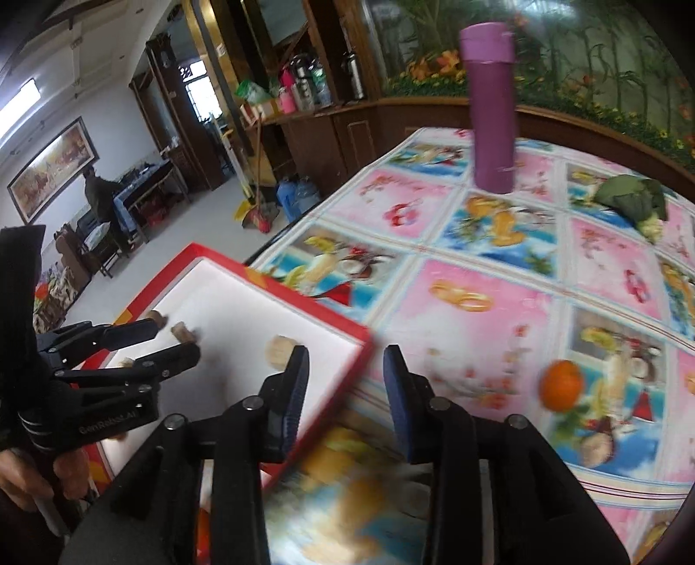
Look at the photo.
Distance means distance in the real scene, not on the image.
As the crow flies, point (207, 318) to point (327, 231) is 16 cm.
Between point (574, 275) and point (285, 509), the more distant from the lens is point (574, 275).
Point (253, 380) appears at a camera distance of 19 cm.
For point (207, 318) versus point (309, 339), the deeper object is point (207, 318).
Measured from the camera, point (327, 231) is 30 cm away.
